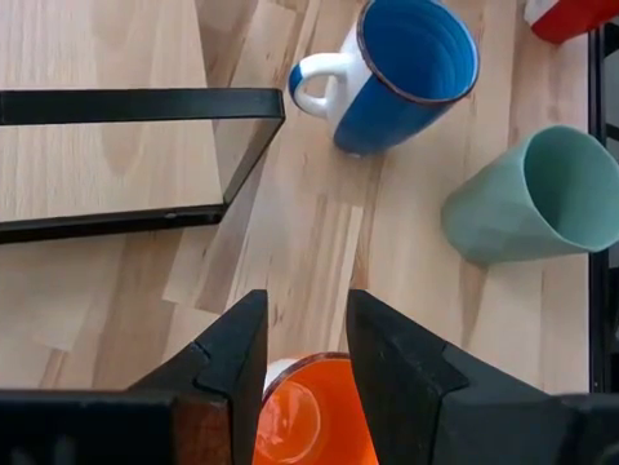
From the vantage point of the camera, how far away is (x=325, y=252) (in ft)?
1.08

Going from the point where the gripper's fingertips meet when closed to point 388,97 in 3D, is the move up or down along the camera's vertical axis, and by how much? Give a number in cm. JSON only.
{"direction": "up", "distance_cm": 10.4}

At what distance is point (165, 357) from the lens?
0.27 m

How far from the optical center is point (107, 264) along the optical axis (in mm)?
275

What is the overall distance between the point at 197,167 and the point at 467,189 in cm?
21.2

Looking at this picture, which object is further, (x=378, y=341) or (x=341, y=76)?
(x=341, y=76)

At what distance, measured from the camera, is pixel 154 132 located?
0.26m

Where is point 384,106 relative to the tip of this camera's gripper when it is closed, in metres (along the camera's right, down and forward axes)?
(0.047, -0.100, 0.162)

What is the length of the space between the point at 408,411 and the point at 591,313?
1.323 feet

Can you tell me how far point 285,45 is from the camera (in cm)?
36.8

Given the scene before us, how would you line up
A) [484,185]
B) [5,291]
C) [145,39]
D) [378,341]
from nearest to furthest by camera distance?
[378,341] → [5,291] → [145,39] → [484,185]

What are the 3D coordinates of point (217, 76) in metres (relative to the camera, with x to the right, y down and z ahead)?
(-0.076, -0.128, 0.339)

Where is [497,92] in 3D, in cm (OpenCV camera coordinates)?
(18.7, -14.0, 43.3)

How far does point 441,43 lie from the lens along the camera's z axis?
1.011ft

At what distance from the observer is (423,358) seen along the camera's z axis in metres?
0.07

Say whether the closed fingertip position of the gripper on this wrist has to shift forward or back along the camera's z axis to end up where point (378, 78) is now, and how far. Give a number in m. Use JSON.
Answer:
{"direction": "forward", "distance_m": 0.147}

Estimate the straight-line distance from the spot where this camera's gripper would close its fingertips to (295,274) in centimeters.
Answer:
20.7

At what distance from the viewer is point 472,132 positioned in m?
0.41

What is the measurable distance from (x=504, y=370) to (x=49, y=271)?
0.35m

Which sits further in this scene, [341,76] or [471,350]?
[471,350]

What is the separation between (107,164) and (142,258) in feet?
0.23

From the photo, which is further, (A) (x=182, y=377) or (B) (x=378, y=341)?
(B) (x=378, y=341)

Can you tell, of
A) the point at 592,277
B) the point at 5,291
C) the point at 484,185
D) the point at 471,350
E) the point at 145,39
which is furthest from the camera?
the point at 592,277

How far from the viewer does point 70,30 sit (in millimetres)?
263

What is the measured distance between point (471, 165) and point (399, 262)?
0.12m

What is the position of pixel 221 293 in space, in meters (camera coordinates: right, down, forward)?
(-0.063, 0.044, 0.294)

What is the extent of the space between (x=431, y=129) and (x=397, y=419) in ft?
1.17
